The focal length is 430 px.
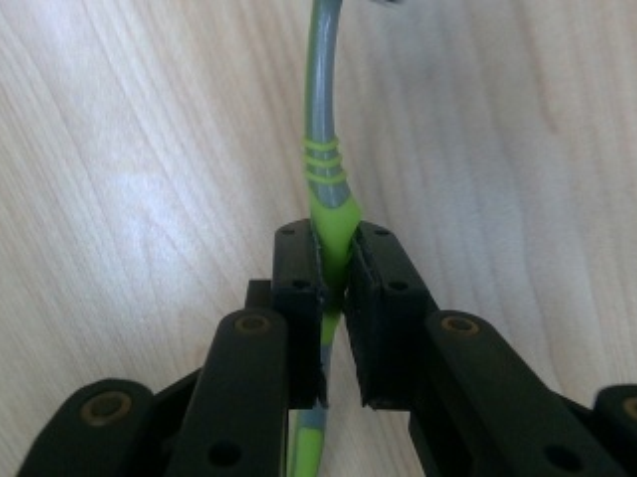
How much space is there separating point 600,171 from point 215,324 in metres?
0.133

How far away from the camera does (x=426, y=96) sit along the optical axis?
13.2 cm

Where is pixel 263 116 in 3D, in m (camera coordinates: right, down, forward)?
(-0.016, -0.036, 0.128)

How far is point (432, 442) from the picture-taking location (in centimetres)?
7.0

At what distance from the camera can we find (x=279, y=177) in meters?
0.132

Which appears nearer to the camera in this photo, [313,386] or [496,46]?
[313,386]

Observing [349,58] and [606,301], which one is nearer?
[349,58]

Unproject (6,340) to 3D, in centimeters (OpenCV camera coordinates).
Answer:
(-10.2, 3.3, 13.3)

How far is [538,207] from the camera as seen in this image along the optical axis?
14.4 centimetres

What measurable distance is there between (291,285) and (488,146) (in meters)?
0.090

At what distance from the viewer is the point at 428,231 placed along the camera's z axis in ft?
0.465

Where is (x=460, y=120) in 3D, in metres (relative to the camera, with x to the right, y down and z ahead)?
(0.043, -0.036, 0.135)

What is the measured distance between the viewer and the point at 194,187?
13.0 cm

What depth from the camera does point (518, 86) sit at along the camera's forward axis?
0.135m

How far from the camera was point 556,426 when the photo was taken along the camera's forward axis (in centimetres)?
5.3

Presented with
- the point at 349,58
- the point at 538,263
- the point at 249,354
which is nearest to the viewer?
the point at 249,354

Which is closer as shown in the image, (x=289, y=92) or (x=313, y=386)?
(x=313, y=386)

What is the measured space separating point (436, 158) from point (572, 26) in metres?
0.054

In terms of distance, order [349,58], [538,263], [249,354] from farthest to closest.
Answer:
[538,263]
[349,58]
[249,354]

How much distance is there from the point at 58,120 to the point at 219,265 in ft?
0.210

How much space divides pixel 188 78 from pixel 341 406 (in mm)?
119

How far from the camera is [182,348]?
141 millimetres

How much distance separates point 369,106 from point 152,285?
0.088 metres
